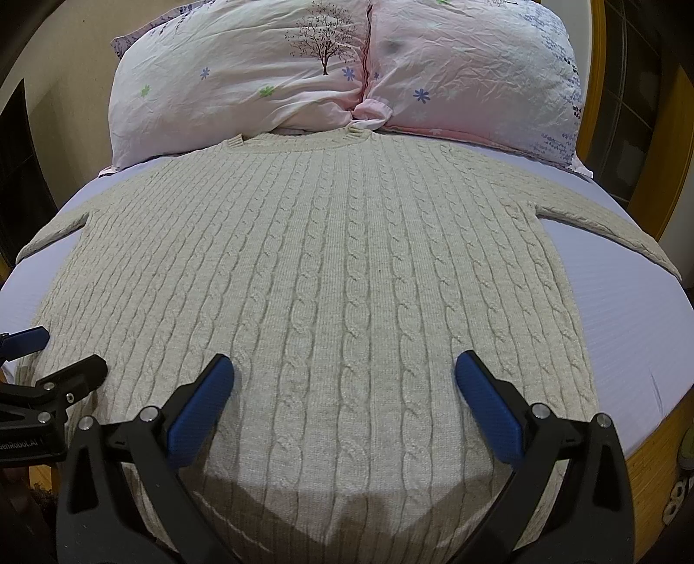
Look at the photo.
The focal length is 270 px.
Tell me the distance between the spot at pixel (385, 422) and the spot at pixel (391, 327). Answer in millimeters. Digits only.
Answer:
47
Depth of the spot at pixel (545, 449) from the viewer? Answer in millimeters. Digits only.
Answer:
45
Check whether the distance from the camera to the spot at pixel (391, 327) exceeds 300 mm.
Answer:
No
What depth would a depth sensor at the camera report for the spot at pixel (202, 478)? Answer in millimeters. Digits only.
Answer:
76
